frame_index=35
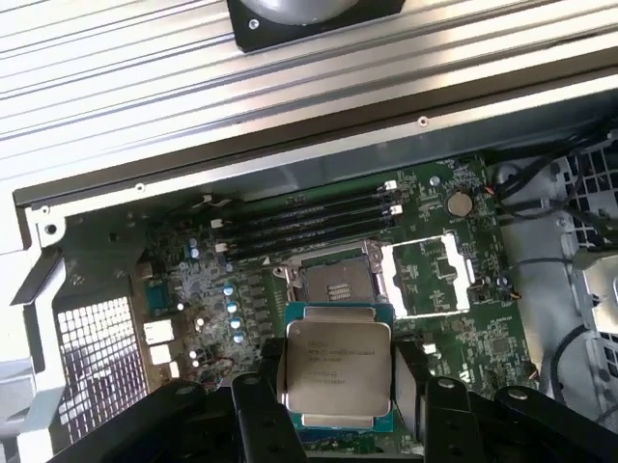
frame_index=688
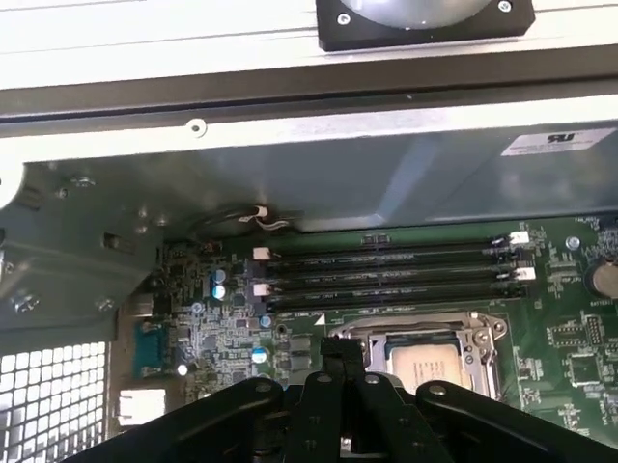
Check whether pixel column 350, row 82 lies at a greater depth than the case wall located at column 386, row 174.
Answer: No
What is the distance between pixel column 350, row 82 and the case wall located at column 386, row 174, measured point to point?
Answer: 71 mm
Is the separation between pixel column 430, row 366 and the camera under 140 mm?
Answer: No
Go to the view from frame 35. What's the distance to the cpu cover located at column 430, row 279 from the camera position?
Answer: 320 mm
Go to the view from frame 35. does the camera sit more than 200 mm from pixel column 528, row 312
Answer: Yes
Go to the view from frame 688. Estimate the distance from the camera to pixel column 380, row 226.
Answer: 232 mm
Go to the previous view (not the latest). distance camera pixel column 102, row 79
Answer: 367 mm
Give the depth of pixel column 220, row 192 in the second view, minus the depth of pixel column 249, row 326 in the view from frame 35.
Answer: -167 mm
